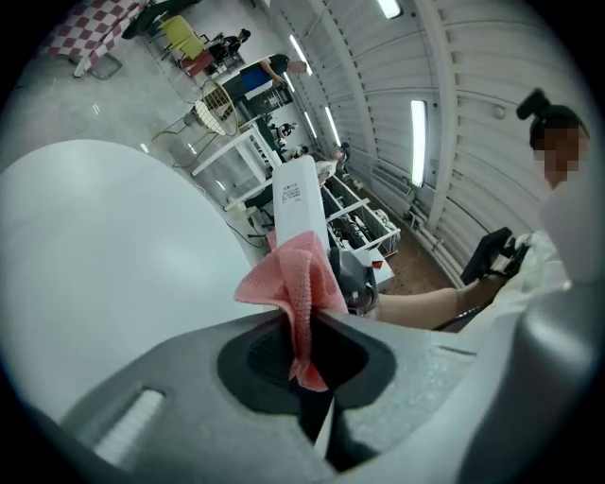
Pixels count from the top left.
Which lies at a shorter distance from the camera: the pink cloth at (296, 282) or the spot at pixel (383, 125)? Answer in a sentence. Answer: Between the pink cloth at (296, 282) and the spot at pixel (383, 125), the one more in the foreground is the pink cloth at (296, 282).
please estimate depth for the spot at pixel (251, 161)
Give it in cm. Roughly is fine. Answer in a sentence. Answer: The range from the camera to the spot at pixel (251, 161) is 127 cm.
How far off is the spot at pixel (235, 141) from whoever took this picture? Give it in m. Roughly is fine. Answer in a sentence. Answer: The distance between the lens and the spot at pixel (235, 141) is 1.07 m.
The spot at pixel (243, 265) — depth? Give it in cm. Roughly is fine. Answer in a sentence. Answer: Looking through the camera, the spot at pixel (243, 265) is about 35 cm away.
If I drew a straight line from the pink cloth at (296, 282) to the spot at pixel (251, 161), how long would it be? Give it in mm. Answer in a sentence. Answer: Measured in 3D, the distance from the pink cloth at (296, 282) to the spot at pixel (251, 161) is 1499 mm.
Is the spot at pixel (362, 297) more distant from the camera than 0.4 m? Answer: No
